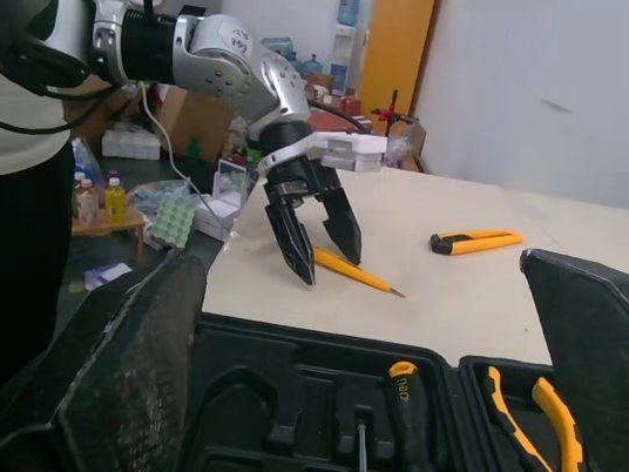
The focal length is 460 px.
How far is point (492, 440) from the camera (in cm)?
24.1
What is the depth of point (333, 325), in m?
0.355
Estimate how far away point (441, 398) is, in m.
0.266
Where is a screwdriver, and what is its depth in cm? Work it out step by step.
Pixel: (407, 398)
Opposite edges: (395, 433), (428, 427)
Span in pixels = √((428 - 395)² + (433 - 427)²) = 34 px
Physical span ≈ 1.9 cm
Depth = focal length · physical span / span in pixels = 460 · 1.9 / 34 = 25.7 cm
